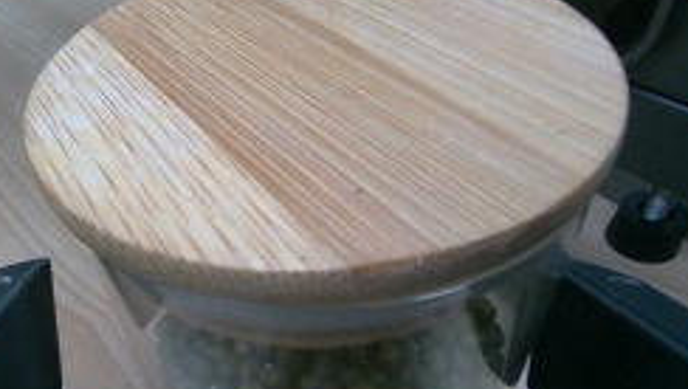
> between the point at <579, 142> and the point at <444, 38> which is further from camera
The point at <444, 38>
> between the point at <356, 190> and the point at <641, 243> which is further from camera
The point at <641, 243>
> between the point at <418, 291> and the point at <348, 74> which is further from camera
The point at <348, 74>
> How far would I have to move to get from the point at <348, 74> to the point at <641, 243> in a straight line?
127 millimeters
> Give the depth of the point at <274, 12> relative to the camera.
113 millimeters
